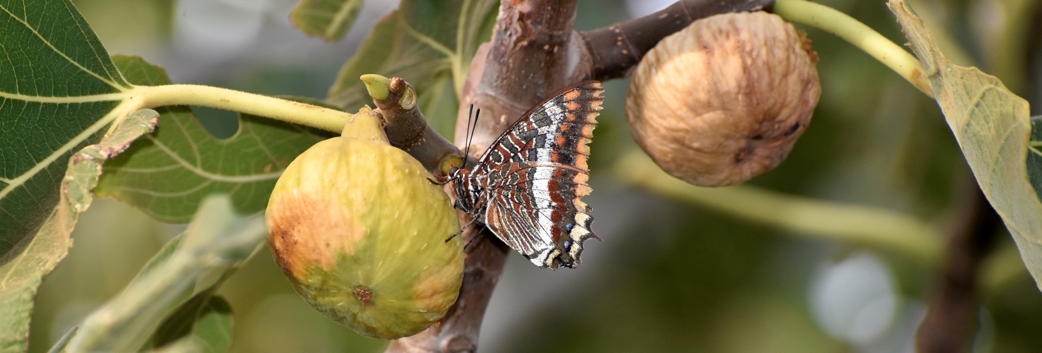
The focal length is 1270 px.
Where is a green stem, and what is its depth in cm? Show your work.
Pixel: (797, 212)
Edge pixels: (616, 174), (941, 246)
Span in the image = sqrt((941 - 616)^2 + (246 - 174)^2) = 333 px
Actual span: about 10.7 cm
Depth = focal length * actual span / span in the image = 1270 * 10.7 / 333 = 40.8 cm
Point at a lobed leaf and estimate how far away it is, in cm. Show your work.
Pixel: (199, 157)
Edge pixels: (105, 165), (330, 134)
Span in the image = sqrt((330 - 105)^2 + (165 - 134)^2) = 227 px
Actual span: about 5.1 cm
Depth = focal length * actual span / span in the image = 1270 * 5.1 / 227 = 28.5 cm
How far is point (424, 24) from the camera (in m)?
0.30
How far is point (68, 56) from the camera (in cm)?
24.5
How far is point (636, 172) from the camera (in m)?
0.44
